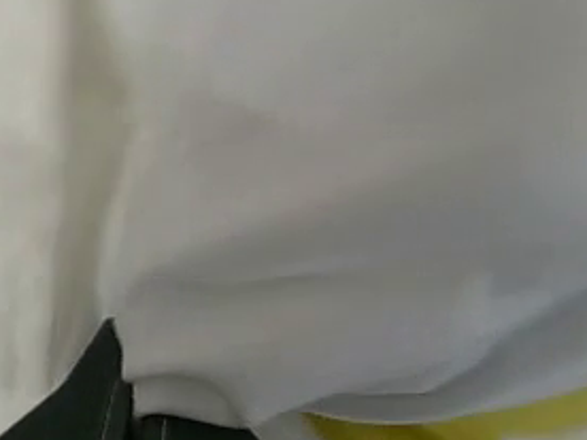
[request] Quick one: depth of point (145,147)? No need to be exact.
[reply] 22 centimetres
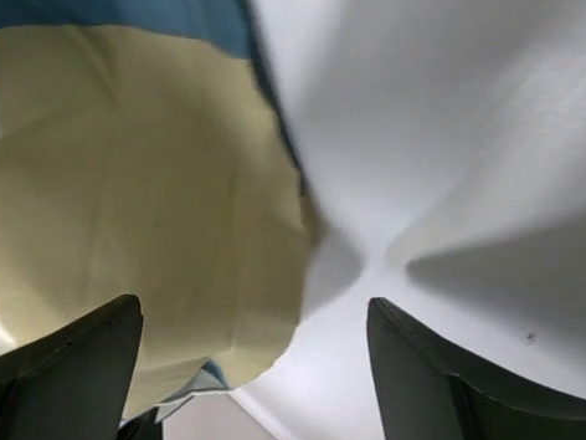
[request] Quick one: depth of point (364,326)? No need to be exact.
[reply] 20 centimetres
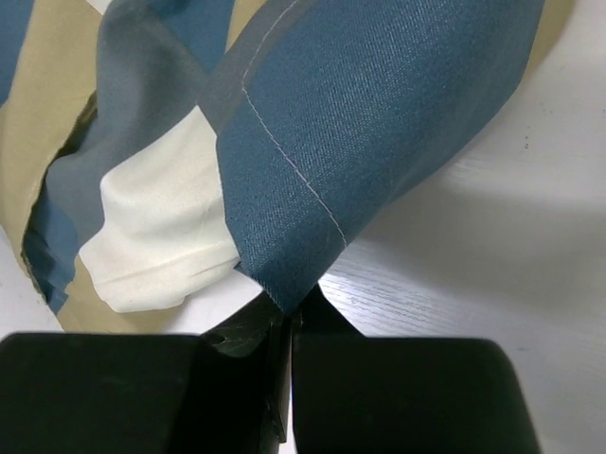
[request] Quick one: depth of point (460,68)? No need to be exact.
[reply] 9 centimetres
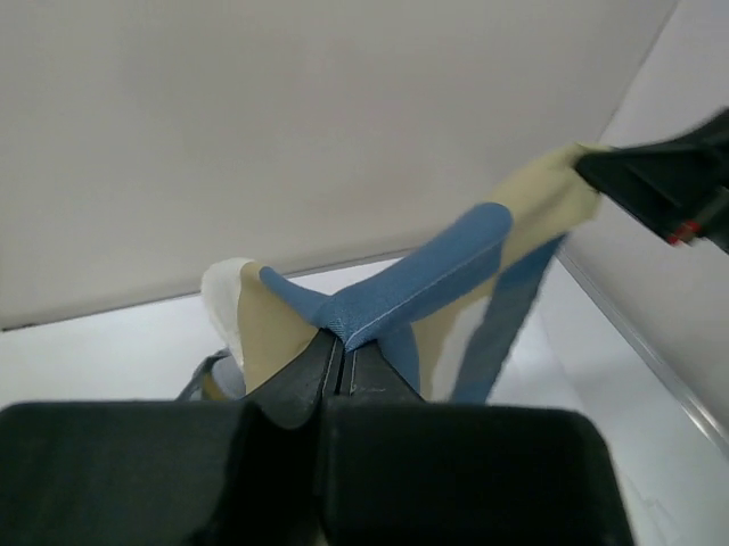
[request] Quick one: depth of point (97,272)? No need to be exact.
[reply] 70 centimetres
